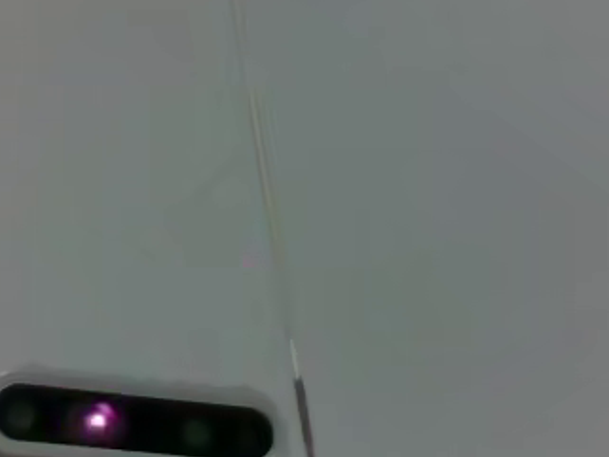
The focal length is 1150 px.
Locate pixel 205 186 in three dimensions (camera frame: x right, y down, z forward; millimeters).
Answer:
(-65, -27, 752)

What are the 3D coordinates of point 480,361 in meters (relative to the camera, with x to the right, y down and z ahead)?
(0.119, 0.090, 0.775)

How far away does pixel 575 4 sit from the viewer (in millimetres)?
764

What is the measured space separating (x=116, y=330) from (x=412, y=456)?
8.56 inches

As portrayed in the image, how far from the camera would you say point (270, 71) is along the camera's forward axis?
750 mm

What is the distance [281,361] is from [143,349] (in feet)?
0.30

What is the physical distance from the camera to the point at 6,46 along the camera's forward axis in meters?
0.73

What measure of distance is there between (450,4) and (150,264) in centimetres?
25.7

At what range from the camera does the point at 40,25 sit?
2.415 feet

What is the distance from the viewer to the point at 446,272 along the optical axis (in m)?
0.77

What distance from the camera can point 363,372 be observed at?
77.0 cm

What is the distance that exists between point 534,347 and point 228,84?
0.27 meters

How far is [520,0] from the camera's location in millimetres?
761

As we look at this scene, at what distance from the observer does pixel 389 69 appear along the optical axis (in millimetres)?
757

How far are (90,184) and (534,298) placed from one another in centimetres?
30.4

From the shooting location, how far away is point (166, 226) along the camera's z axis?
75.2 centimetres

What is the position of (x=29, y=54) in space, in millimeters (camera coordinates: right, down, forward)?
(-176, -111, 737)

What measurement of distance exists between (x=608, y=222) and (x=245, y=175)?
0.794ft
